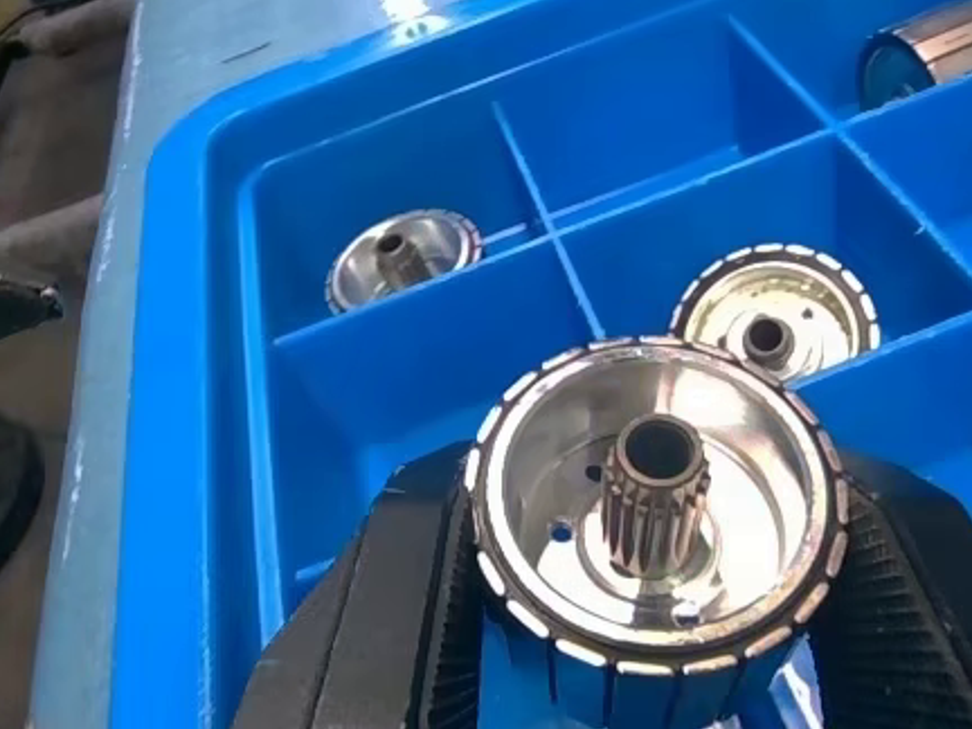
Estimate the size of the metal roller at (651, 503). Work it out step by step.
Real size ≈ 3.7 cm
Edges: (574, 348), (747, 695)
Size in pixels = √((747 − 574)² + (695 − 348)²) = 388 px
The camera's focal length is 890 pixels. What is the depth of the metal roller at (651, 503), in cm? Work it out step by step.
Depth = focal length × real size ÷ size in pixels = 890 × 3.7 ÷ 388 = 8.5 cm
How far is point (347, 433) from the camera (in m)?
0.173
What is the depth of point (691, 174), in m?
0.208
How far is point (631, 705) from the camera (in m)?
0.082
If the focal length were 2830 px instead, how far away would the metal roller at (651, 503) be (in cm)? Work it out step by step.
Depth = focal length × real size ÷ size in pixels = 2830 × 3.7 ÷ 388 = 27.0 cm
